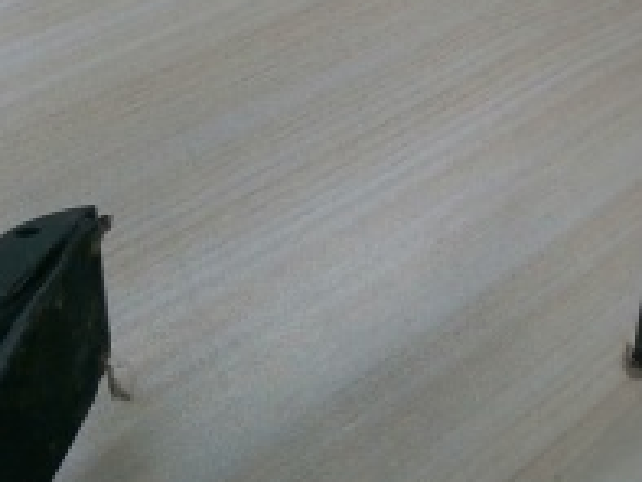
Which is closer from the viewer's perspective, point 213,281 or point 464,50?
point 213,281

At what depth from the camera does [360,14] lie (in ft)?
0.56

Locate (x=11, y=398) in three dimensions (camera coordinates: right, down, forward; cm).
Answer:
(-3.0, 1.5, 6.9)

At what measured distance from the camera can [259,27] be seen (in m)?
0.16

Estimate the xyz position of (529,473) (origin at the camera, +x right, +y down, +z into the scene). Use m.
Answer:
(0.036, 0.040, 0.124)

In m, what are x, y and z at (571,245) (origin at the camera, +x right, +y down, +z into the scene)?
(0.052, 0.001, 0.147)

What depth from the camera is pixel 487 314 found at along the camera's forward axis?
0.450 ft

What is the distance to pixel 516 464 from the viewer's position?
0.12m

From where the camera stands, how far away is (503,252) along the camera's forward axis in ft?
0.47

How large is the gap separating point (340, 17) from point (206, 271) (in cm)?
7.4

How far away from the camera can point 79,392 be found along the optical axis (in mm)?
86

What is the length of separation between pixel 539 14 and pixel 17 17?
4.98 inches

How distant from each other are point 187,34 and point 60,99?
33mm

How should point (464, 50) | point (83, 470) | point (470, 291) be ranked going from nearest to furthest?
point (83, 470) → point (470, 291) → point (464, 50)

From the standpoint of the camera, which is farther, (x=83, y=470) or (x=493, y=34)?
(x=493, y=34)

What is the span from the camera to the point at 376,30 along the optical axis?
0.550ft

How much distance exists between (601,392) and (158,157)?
9.7 centimetres

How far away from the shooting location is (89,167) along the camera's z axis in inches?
5.50

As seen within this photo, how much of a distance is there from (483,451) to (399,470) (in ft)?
0.05

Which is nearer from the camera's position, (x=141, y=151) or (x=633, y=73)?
(x=141, y=151)

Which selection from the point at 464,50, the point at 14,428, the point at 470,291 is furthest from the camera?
the point at 464,50

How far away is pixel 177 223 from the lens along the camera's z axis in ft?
0.45

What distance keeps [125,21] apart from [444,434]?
0.366 feet
